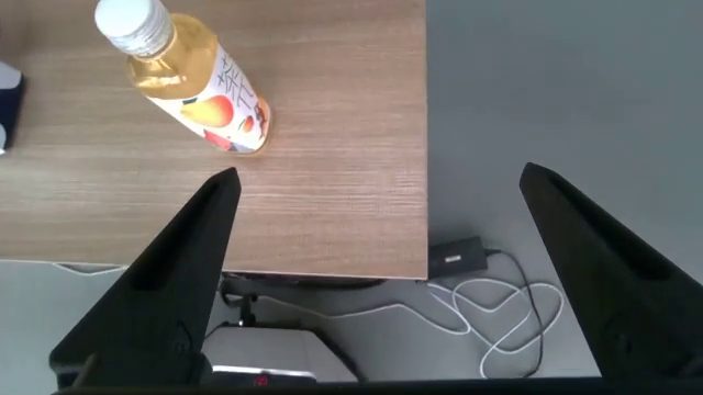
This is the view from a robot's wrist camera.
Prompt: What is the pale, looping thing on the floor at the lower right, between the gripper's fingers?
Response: It is a white cable lying in loose coils.

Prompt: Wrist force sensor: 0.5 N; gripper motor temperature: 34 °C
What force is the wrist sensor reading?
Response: The wrist force sensor reads 0.5 N.

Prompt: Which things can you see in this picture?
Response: There is a bottled drink with fruit on its label, a wooden tabletop, white and black cables, a black box-shaped adapter, a grey and white device on the floor, part of a dark blue and white object at the left edge, and two black gripper fingers.

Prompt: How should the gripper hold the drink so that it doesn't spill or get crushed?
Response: Gently around the middle, kept upright.

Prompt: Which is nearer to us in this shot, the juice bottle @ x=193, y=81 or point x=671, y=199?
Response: the juice bottle @ x=193, y=81

